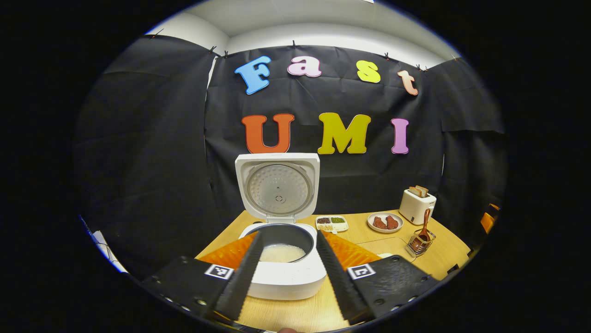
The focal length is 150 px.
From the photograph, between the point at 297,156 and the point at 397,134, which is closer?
the point at 297,156

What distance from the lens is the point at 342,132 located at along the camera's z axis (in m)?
0.788

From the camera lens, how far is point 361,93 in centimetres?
71.7

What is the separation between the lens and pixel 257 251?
4.41 inches

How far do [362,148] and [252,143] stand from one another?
64.3cm

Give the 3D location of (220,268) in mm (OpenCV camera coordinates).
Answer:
(-45, 67, 62)

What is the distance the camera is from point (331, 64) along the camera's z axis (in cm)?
67.6

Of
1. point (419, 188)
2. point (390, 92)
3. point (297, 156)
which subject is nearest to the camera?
point (297, 156)

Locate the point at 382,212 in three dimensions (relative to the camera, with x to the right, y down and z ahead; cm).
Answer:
(46.5, 25.3, 65.1)

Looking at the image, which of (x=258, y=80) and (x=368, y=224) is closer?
(x=368, y=224)

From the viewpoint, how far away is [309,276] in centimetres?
18.3

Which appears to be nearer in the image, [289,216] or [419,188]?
[289,216]

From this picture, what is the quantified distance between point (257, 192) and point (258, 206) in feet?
0.183

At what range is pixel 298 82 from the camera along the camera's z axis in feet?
2.358

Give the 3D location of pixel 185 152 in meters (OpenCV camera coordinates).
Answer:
(-0.580, -0.105, 0.622)

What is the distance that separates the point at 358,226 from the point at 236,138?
832 millimetres

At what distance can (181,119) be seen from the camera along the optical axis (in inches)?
22.08

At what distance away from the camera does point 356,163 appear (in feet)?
2.737

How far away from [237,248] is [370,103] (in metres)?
0.972

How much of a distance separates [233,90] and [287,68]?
1.185 feet

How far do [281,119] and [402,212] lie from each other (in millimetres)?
886

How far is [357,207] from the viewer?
89.5cm

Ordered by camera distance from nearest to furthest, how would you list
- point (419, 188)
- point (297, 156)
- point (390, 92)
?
point (297, 156)
point (419, 188)
point (390, 92)
